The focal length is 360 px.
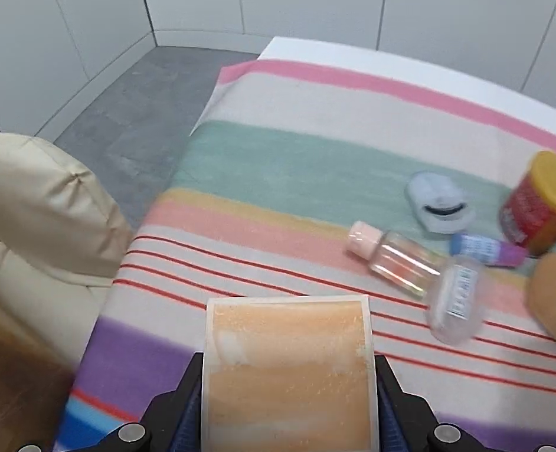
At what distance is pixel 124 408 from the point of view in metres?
0.180

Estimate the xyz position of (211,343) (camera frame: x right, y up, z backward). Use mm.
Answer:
(-20, -34, -101)

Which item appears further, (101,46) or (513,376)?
(101,46)

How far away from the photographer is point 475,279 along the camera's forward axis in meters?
0.202

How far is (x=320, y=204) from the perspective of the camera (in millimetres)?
257

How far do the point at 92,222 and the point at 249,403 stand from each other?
0.205 m

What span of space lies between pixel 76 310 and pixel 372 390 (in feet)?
0.874

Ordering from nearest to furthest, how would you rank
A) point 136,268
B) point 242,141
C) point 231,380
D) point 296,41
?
point 231,380, point 136,268, point 242,141, point 296,41

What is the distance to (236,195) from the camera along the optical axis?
0.867 ft

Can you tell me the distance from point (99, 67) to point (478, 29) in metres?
1.245

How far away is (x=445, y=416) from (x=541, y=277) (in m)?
0.120

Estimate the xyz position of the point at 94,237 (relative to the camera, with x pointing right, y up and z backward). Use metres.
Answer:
(-0.137, -0.005, -0.248)

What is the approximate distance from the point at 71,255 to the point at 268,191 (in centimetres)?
16.6

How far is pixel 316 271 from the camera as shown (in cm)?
22.7

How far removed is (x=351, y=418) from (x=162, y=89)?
1.261 m

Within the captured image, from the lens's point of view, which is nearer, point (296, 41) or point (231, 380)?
point (231, 380)

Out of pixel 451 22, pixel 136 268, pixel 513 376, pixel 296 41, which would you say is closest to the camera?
pixel 513 376

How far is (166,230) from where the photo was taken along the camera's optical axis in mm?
248

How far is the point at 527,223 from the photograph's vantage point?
0.212 metres

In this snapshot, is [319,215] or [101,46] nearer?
[319,215]

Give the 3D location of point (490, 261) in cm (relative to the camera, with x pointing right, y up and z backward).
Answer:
(14.6, -2.1, -21.8)

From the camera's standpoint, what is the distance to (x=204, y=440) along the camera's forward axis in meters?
0.086

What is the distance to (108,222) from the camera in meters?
0.253
